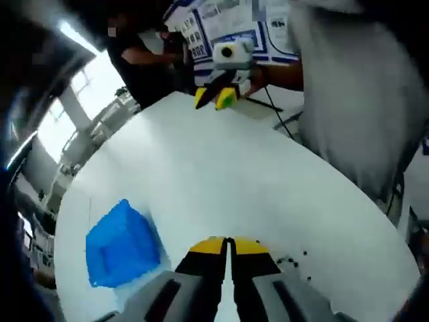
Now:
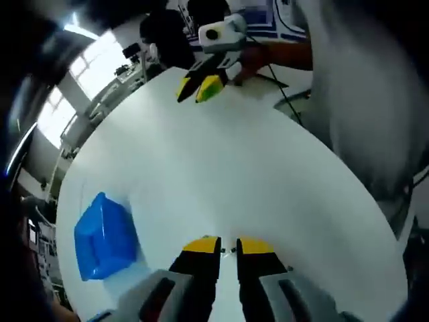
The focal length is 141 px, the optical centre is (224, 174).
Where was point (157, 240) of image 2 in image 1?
[183, 242]
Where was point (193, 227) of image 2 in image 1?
[218, 226]
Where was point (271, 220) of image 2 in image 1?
[283, 213]
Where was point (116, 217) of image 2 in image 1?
[138, 223]
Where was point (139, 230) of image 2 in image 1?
[162, 235]
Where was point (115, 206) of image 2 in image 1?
[137, 213]
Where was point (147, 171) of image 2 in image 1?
[167, 184]
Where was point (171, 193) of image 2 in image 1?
[195, 200]
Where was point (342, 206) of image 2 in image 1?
[336, 199]
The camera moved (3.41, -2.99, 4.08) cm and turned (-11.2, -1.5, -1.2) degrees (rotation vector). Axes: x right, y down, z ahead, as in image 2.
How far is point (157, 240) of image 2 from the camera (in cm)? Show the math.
In image 1: (183, 242)
Lens distortion: too large to triangulate
Depth ≈ 16.5 cm
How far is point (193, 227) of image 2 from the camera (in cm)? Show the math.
In image 1: (218, 226)
Lens distortion: small
With the camera's turn undone = (218, 226) rotated by (11.2, 1.5, 1.2) degrees = (221, 196)
Parallax in y = 196 - 227 = -31 px
Pixels from centre = 196 - 174 = 22 px
Depth = (focal length × move down - pixels from centre × move ahead) / parallax = (141 × (-2.99) - 22 × 4.08) / (-31) = (-421.59 - 89.76) / (-31) = -511.35 / (-31) = 16.5 cm
